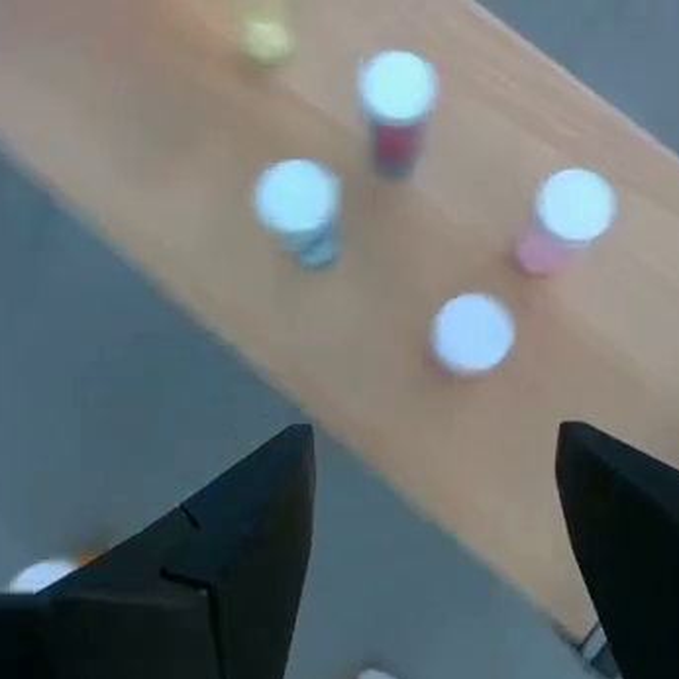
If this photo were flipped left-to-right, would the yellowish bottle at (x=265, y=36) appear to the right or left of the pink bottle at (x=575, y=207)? right
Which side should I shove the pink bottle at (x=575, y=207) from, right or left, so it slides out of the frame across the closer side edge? left
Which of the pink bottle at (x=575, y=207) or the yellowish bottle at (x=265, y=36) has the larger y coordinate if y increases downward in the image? the pink bottle
